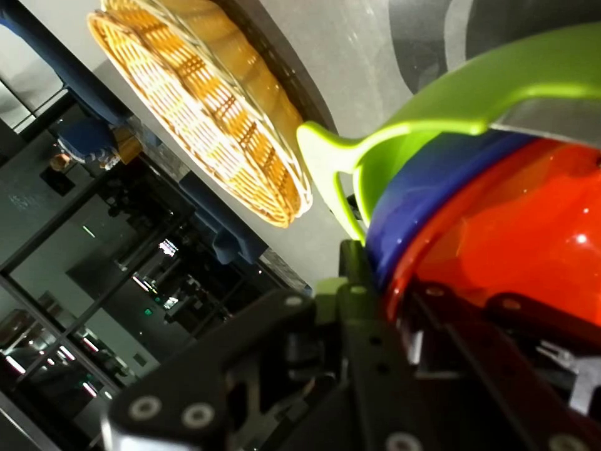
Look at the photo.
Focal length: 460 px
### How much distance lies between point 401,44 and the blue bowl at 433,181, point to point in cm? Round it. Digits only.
14

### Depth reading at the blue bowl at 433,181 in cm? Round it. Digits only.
12

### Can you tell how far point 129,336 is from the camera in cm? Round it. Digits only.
560

